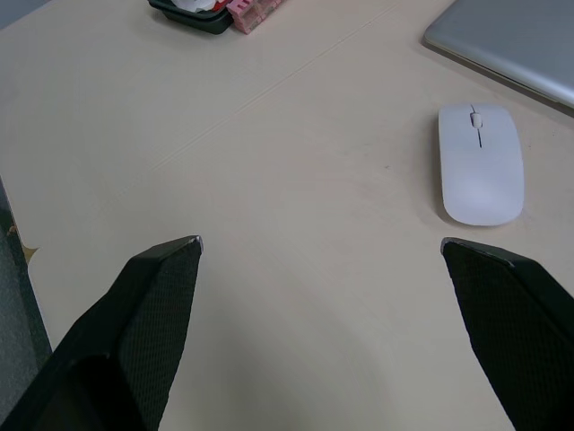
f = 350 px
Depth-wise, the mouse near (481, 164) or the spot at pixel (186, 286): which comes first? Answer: the spot at pixel (186, 286)
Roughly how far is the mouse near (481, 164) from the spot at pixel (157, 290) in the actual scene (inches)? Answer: ~10.6 inches
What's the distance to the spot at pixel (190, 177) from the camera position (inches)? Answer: ~13.4 inches
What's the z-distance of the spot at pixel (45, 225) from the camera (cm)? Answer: ~35.8 centimeters
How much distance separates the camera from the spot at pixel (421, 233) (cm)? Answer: ~26.3 centimeters
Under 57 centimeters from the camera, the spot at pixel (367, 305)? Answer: yes
